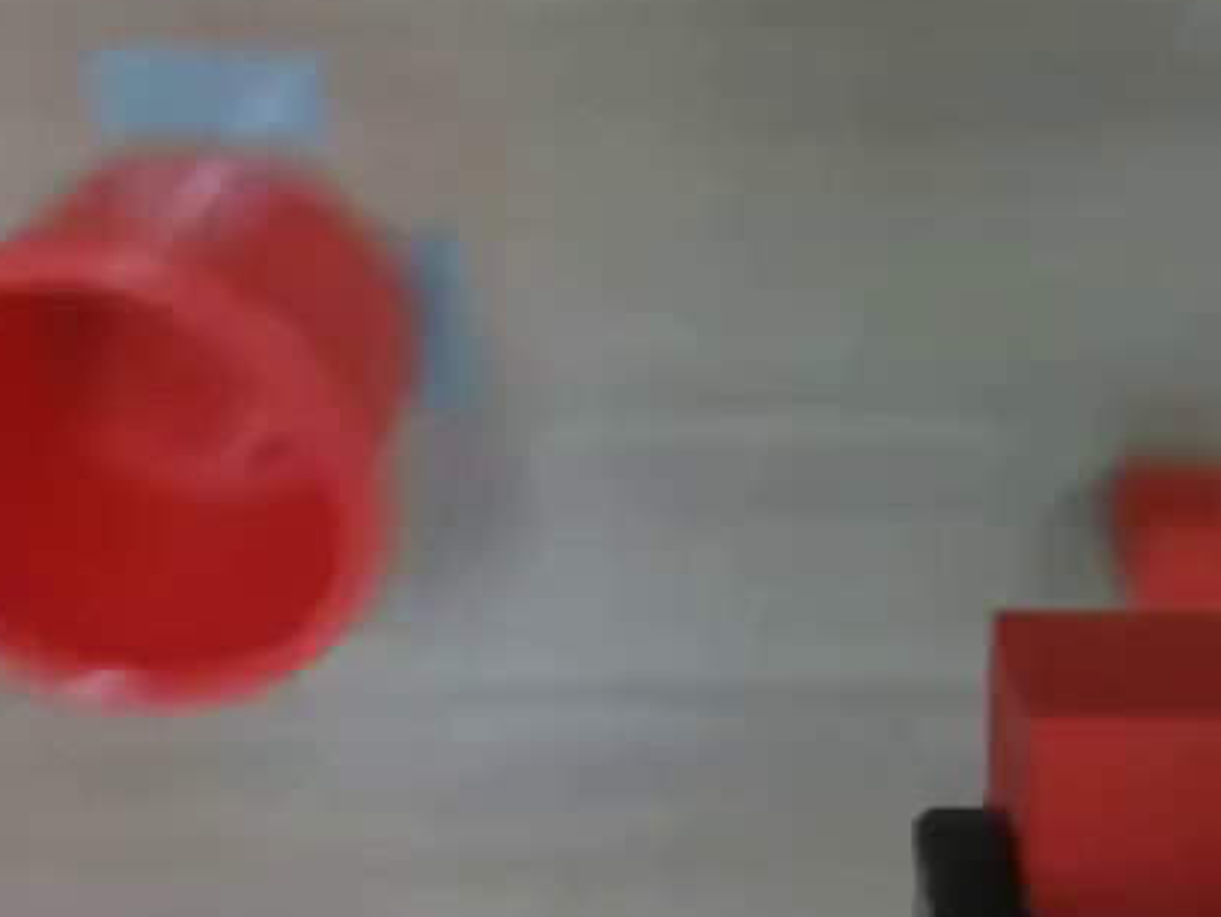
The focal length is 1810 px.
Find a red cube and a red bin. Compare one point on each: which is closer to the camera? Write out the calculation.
Red cube: pixel (1171, 751), depth ≈ 14.0 cm
Red bin: pixel (120, 415), depth ≈ 38.3 cm
Depths: 14.0 < 38.3
Closer: red cube
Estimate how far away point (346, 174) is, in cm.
36.7
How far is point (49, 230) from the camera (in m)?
0.323
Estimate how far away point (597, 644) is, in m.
0.416
